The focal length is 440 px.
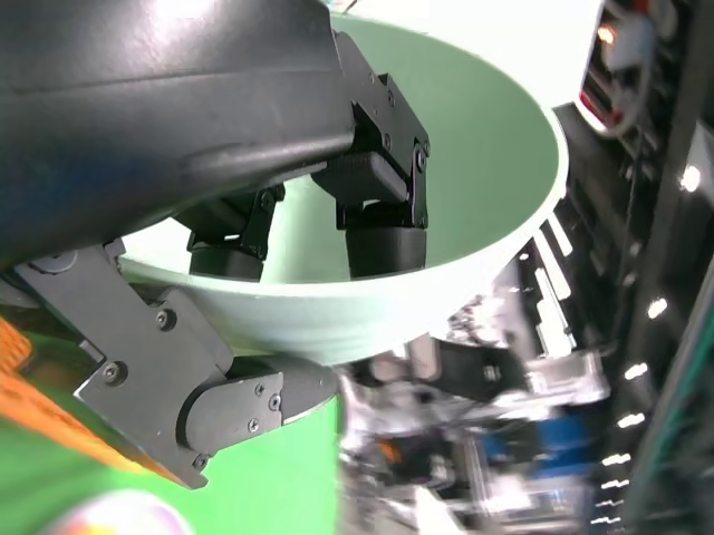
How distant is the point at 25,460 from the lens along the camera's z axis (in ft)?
1.006

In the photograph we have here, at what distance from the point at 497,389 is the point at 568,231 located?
373.5cm

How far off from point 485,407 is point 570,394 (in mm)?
449

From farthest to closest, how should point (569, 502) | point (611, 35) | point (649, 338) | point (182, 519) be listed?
point (569, 502), point (649, 338), point (611, 35), point (182, 519)

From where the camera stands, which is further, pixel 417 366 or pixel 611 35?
pixel 611 35

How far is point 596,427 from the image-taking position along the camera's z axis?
16.540 feet

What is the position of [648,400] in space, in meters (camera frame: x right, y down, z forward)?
(2.802, 1.301, 4.265)

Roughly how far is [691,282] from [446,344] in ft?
8.653

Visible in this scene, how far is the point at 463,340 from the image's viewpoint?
2261mm

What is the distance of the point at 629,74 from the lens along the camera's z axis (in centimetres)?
357.2

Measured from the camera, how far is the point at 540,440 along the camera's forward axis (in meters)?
2.824

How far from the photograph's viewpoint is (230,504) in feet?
1.638

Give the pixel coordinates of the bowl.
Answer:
(445, 190)

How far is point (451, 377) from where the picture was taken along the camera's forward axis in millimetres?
2043

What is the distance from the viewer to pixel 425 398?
8.231 ft

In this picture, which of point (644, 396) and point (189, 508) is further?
point (644, 396)

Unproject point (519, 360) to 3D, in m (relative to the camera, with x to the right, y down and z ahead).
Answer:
(0.722, 0.428, 2.036)

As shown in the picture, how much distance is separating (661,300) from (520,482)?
2.612 meters
